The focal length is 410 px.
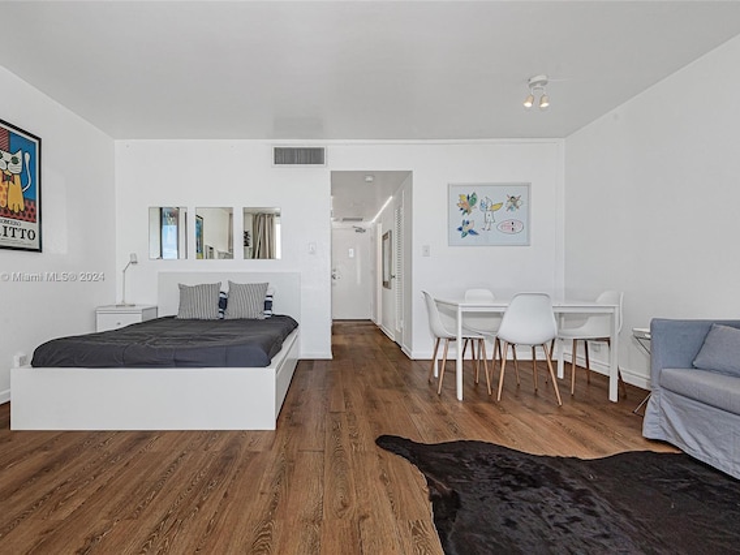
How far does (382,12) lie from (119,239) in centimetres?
379

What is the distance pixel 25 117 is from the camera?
3214mm

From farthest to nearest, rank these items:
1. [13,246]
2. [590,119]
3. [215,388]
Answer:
[590,119] → [13,246] → [215,388]

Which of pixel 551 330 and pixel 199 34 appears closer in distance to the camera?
pixel 199 34

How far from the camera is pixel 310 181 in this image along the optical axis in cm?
474

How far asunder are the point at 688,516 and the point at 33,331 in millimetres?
4353

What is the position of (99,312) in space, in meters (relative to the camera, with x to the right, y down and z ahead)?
(-2.71, 0.35, 4.05)

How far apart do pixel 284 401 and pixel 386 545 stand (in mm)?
1813

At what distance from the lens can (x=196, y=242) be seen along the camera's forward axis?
4657 mm

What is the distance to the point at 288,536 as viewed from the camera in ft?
4.95

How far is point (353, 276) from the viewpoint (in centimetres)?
973

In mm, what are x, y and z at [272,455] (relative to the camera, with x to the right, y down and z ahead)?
(-518, 946, 2187)

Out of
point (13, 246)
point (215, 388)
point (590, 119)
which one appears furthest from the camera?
point (590, 119)

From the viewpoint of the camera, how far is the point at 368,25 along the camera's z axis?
2.56 metres

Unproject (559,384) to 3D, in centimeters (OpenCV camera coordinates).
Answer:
(167, 95, 374)

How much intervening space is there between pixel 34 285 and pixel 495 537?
3.78 meters

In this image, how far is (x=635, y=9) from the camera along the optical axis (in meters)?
2.48

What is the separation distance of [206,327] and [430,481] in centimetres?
236

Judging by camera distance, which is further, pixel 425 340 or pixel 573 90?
pixel 425 340

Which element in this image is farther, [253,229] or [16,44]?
[253,229]

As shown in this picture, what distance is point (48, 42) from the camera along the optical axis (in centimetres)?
267

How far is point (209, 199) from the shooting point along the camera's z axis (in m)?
4.64

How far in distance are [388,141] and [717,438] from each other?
383 centimetres
